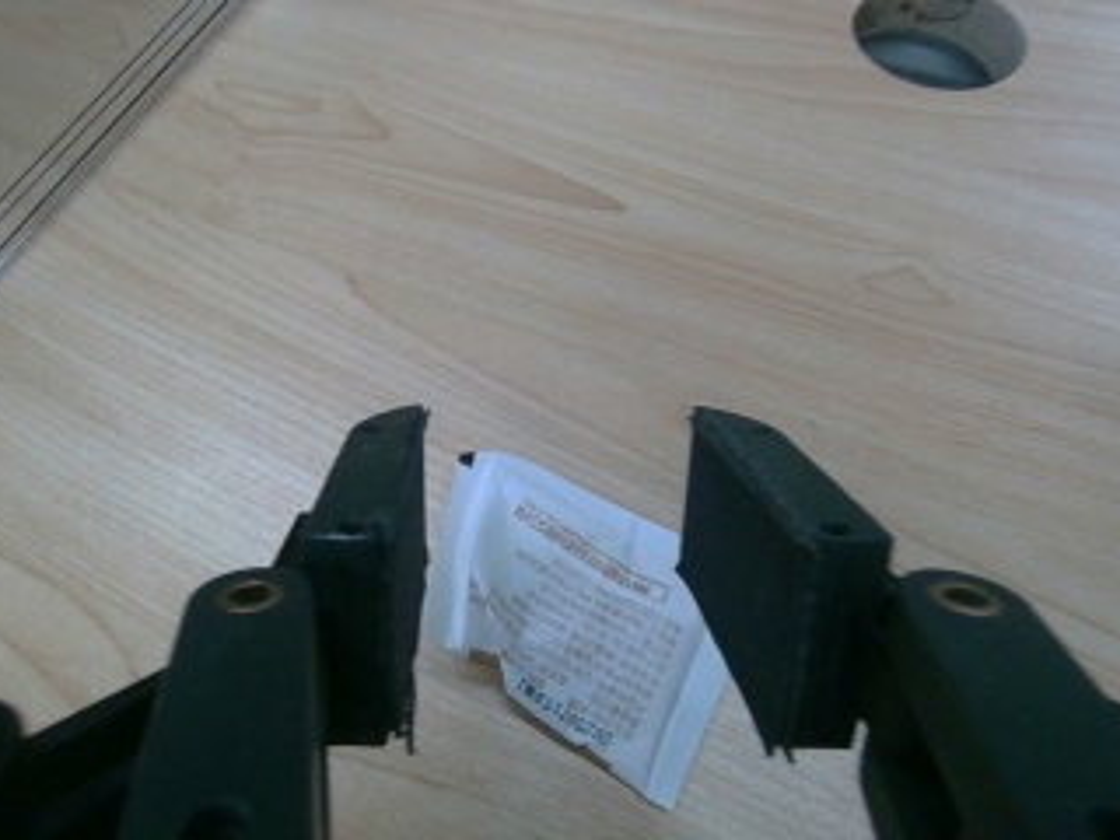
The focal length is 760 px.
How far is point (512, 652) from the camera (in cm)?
14.2
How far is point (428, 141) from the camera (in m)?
0.218
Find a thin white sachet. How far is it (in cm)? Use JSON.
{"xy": [558, 586], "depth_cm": 15.1}
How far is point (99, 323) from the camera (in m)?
0.195
